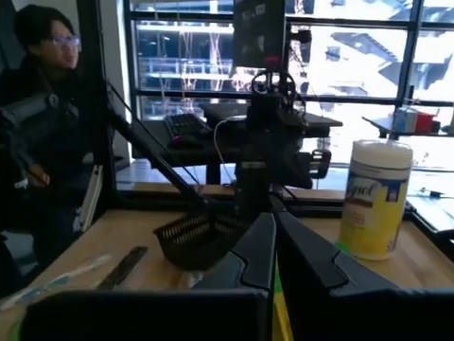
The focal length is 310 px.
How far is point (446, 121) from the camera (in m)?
2.27
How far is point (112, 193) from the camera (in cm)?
71.6
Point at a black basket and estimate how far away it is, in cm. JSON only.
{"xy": [199, 252], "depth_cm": 50.5}
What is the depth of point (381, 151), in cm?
51.0
